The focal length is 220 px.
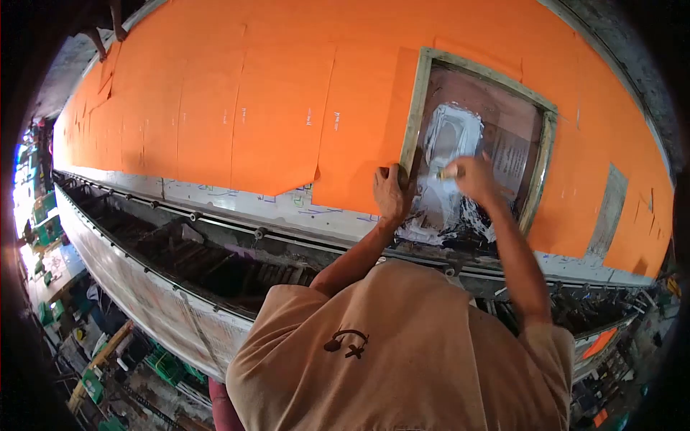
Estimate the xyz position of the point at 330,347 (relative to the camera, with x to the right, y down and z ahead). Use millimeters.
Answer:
(-24, 135, 210)

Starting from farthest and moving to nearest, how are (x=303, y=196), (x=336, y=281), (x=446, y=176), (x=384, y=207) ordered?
(x=303, y=196) → (x=384, y=207) → (x=446, y=176) → (x=336, y=281)

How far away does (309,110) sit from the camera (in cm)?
53.5

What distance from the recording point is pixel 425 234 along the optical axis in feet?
2.03

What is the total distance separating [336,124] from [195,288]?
961mm

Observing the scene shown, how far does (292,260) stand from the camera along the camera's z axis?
1609 mm

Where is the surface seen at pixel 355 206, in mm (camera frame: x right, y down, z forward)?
(9, -43, 627)

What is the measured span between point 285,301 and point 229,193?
1.659 feet

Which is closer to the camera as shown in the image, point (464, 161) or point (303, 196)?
point (464, 161)

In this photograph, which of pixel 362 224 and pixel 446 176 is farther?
pixel 362 224

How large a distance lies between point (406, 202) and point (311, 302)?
33.3 cm

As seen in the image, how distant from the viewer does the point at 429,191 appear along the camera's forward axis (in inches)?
22.78

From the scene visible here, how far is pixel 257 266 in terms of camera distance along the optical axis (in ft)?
5.05

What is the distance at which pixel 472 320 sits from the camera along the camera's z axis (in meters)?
0.30

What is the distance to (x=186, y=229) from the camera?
164.3 cm

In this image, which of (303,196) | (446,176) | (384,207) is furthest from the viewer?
(303,196)

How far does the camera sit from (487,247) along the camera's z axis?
60.3 cm

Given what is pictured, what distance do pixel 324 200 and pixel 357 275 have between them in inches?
10.81

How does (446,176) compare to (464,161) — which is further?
(446,176)

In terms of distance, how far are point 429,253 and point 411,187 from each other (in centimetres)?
21.3

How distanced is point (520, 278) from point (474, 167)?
239 millimetres

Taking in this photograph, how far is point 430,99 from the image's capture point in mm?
484

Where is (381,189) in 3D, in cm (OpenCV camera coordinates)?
(6.9, -7.8, 53.2)
